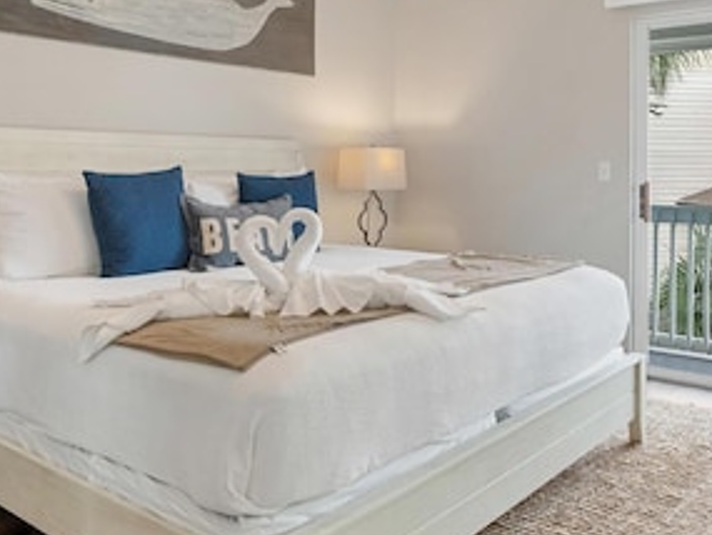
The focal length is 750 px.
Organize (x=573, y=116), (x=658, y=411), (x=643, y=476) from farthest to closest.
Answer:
(x=573, y=116), (x=658, y=411), (x=643, y=476)

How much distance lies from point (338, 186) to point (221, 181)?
42.1 inches

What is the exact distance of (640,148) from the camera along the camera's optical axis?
389 cm

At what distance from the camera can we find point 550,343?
2439mm

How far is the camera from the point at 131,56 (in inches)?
142

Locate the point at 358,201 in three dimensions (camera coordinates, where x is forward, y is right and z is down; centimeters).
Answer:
(483, 4, -44)

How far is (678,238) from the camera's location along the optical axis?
425 centimetres

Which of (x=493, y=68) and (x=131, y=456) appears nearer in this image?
(x=131, y=456)

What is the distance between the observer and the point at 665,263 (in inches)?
170

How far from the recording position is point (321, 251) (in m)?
3.88

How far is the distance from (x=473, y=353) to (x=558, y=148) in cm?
243

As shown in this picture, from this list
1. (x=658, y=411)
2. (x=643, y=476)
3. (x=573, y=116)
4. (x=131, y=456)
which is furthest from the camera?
(x=573, y=116)

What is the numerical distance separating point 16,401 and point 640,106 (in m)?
3.20

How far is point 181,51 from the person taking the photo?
377cm

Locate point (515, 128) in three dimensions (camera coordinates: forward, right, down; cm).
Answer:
(435, 97, -84)

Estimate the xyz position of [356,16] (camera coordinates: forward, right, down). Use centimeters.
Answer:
(462, 1, -159)

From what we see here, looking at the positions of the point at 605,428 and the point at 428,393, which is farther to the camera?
the point at 605,428

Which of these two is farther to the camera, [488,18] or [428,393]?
[488,18]

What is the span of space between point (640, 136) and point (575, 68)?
0.54 metres

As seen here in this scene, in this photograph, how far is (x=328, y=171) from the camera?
459 cm

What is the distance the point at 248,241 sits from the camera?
86.0 inches

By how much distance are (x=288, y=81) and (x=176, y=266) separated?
4.93 ft

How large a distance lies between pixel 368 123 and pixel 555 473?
2.89 meters
